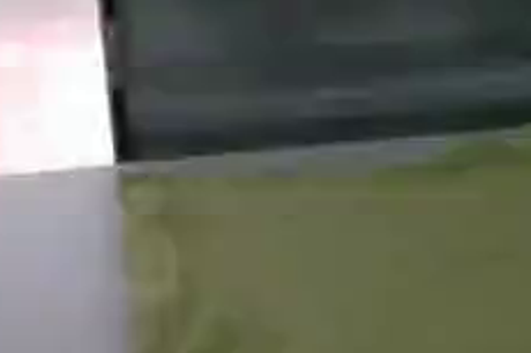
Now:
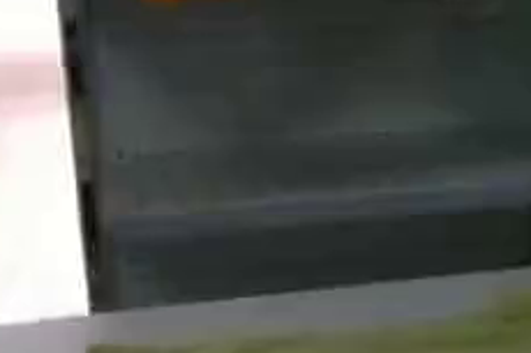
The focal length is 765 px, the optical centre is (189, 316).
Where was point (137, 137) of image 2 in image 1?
[165, 42]
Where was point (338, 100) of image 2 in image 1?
[358, 6]
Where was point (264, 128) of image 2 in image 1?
[286, 34]
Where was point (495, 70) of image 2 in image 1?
out of view
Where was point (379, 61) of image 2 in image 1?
out of view
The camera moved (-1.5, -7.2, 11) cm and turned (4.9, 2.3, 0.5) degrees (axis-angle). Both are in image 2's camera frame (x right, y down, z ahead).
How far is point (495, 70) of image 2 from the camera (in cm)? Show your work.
In image 1: out of view, so can't triangulate
Depth ≈ 145.4 cm
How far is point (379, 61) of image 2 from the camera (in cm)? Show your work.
In image 1: out of view, so can't triangulate
Depth ≈ 141.3 cm
